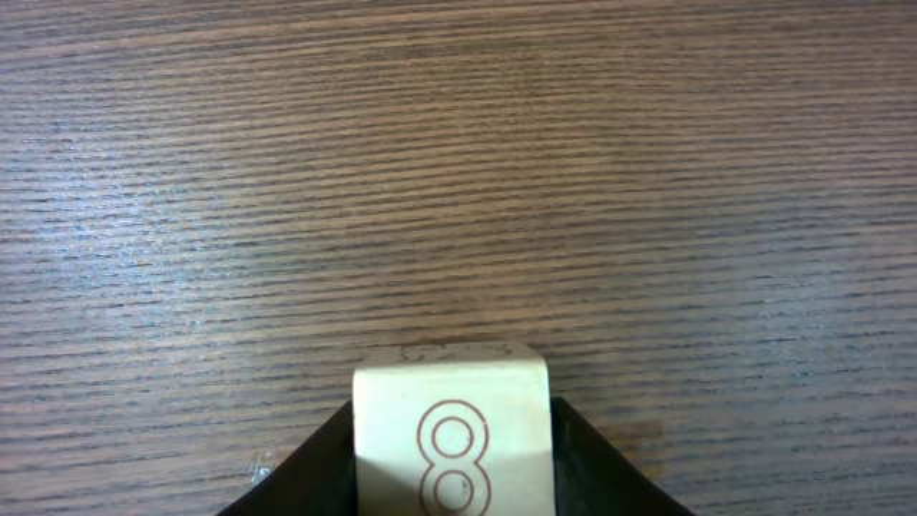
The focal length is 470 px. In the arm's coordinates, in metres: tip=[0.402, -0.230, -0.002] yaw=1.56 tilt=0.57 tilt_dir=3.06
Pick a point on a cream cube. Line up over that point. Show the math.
Cream cube: pixel (452, 429)
Going straight down, the gripper lands at: (455, 423)
Offset right in the image ≈ -0.001 m
Offset up in the image ≈ 0.005 m
Image right, in the arm's axes = (cos(yaw), sin(yaw)) = (cos(1.56), sin(1.56)) = (0.011, 1.000)
Image up, in the arm's axes = (-sin(yaw), cos(yaw)) = (-1.000, 0.011)
Move = offset right × image right + offset up × image up = -0.001 × (0.011, 1.000) + 0.005 × (-1.000, 0.011) = (-0.005, -0.001) m
New position = tip + move = (0.402, -0.230) + (-0.005, -0.001) = (0.397, -0.231) m
Distance to move = √((-0.005)² + (-0.001)²) = 0.005 m
Lined up to begin with (within 0.02 m)? 0.005 < 0.02, so yes
